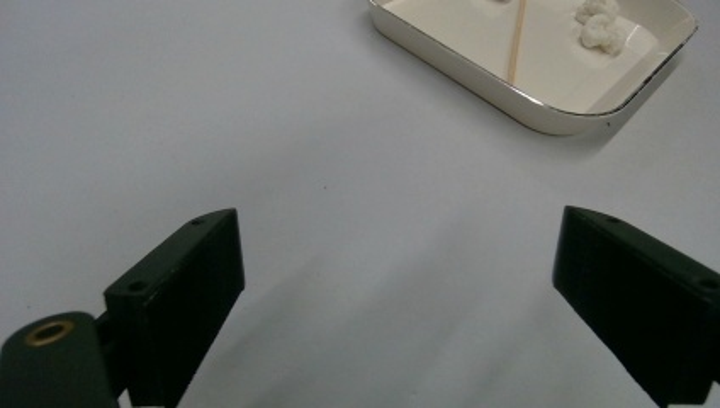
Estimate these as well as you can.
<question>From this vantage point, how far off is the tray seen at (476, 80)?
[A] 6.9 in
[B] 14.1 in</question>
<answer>A</answer>
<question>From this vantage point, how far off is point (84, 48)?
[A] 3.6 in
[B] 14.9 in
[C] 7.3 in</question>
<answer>C</answer>
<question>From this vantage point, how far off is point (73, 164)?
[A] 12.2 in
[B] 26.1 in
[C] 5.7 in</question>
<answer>C</answer>
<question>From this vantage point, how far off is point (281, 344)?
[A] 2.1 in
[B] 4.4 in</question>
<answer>B</answer>
